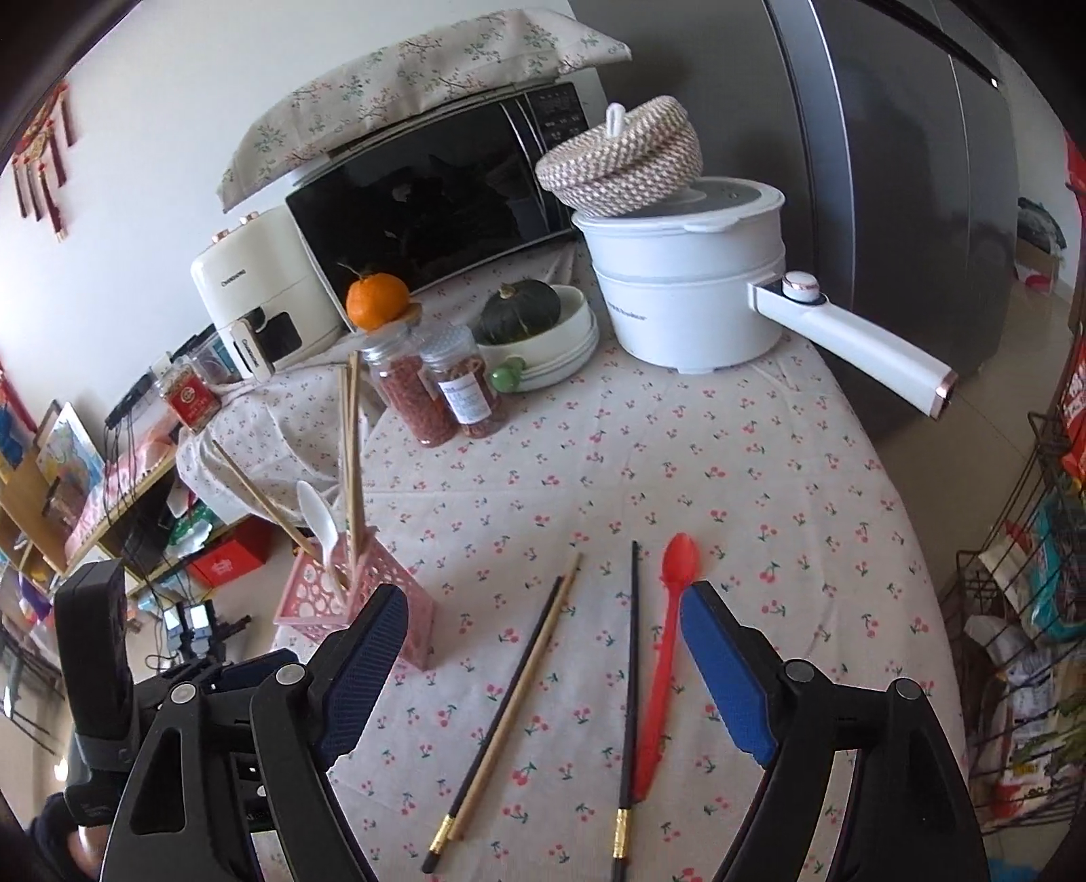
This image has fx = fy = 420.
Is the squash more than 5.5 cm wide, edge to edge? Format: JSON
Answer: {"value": true}
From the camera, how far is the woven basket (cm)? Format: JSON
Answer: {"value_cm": 28.4}
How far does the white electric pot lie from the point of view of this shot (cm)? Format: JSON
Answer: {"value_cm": 35.6}
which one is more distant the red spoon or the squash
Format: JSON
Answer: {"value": "squash"}
